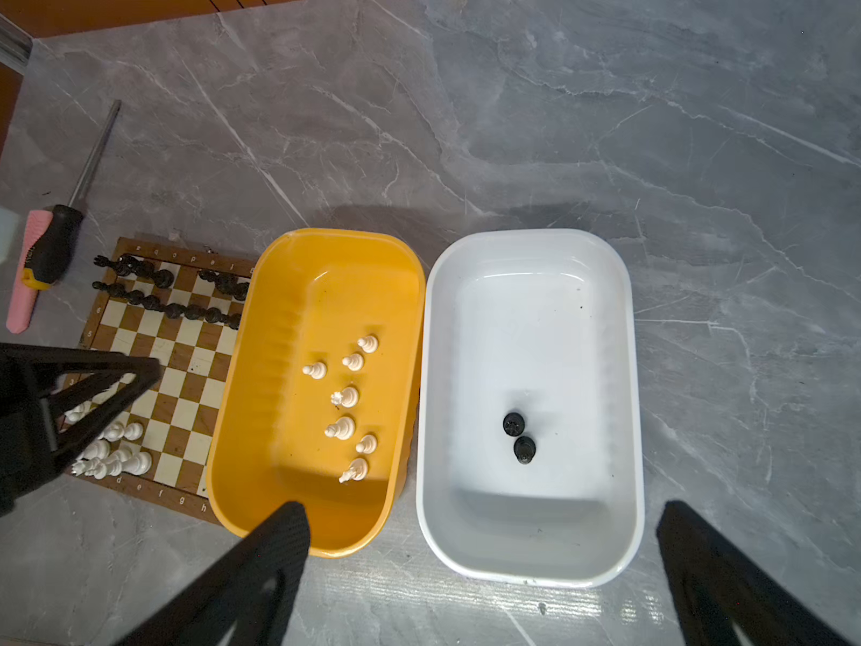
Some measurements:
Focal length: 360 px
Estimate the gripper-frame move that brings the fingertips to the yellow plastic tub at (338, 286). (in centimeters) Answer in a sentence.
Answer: The hand-frame displacement from the fingertips to the yellow plastic tub at (338, 286) is 14.7 cm to the left, 6.3 cm down and 29.5 cm forward.
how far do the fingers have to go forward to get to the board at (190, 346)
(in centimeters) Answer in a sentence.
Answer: The gripper's remaining advance to be level with the board at (190, 346) is 26.7 cm.
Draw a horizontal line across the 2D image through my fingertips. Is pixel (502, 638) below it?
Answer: Yes.
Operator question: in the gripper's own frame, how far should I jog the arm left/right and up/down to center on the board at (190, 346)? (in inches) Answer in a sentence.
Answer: In gripper coordinates, pointing the fingers straight at the board at (190, 346) calls for a shift of 11.9 in to the left and 4.5 in down.
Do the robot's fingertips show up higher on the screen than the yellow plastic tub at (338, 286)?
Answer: No.
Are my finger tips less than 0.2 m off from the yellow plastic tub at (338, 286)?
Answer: no
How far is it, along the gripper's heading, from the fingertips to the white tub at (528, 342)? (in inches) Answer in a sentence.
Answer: The fingertips would draw level with the white tub at (528, 342) after a forward move of 9.2 in.
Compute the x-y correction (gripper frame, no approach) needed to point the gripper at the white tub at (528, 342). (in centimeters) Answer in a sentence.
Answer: To line the gripper up with the white tub at (528, 342) in its own frame, it should move 4.8 cm to the right and 9.2 cm down.
